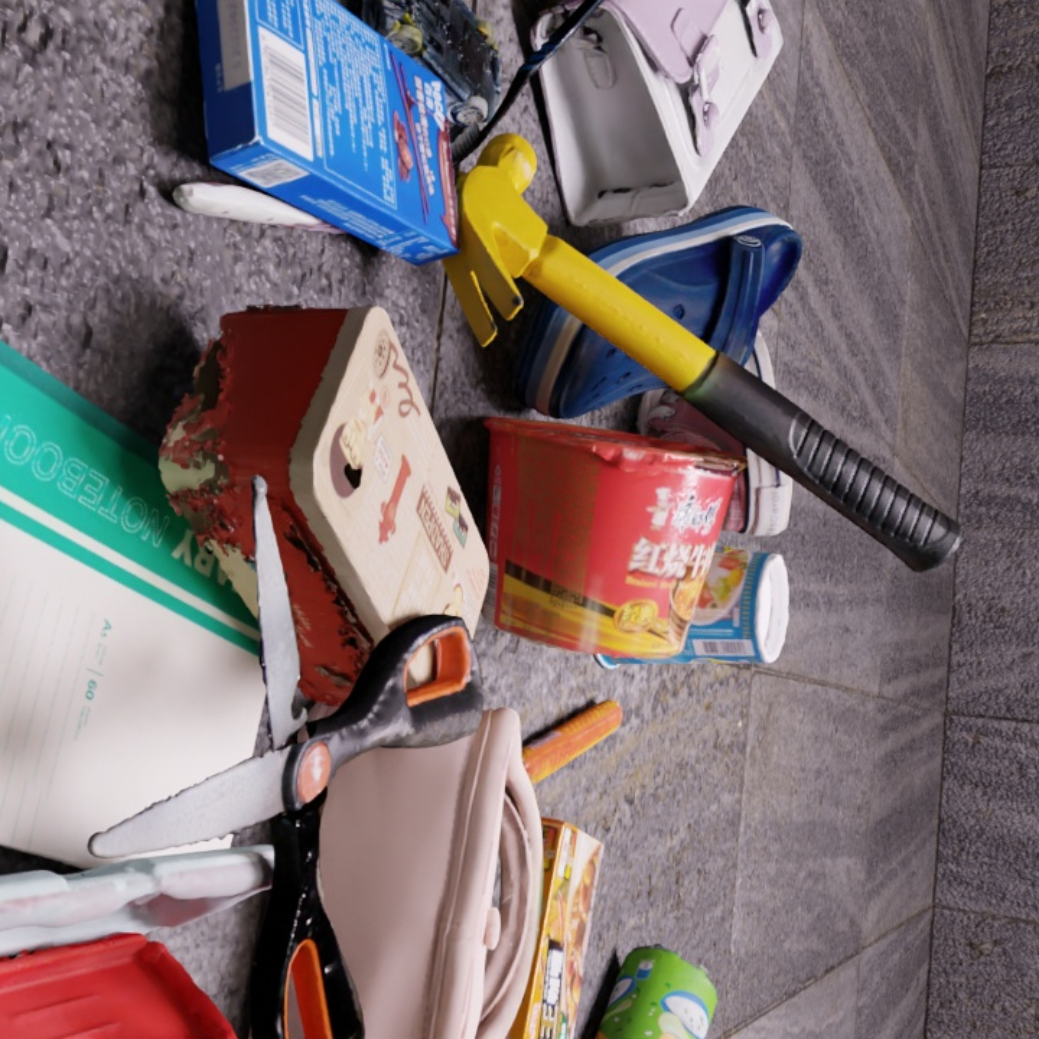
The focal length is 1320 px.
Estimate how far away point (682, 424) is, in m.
0.872
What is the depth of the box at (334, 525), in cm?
51.1
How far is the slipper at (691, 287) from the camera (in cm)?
76.2
